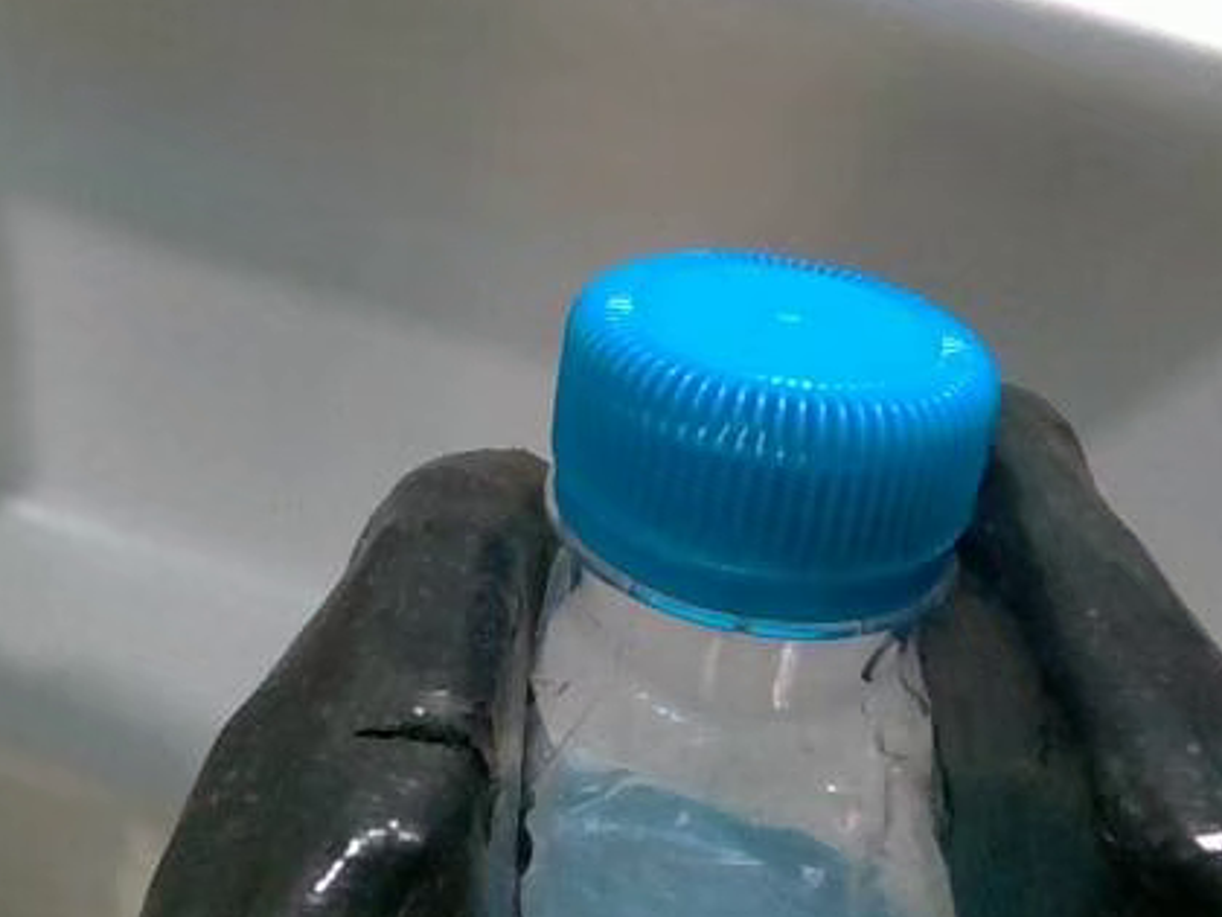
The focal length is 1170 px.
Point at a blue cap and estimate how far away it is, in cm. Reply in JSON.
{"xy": [775, 423], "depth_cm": 6.7}
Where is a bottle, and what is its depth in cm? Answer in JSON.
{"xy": [691, 784], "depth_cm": 7.8}
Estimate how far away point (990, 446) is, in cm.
8.4
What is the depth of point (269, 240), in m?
0.219
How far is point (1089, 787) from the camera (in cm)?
6.1
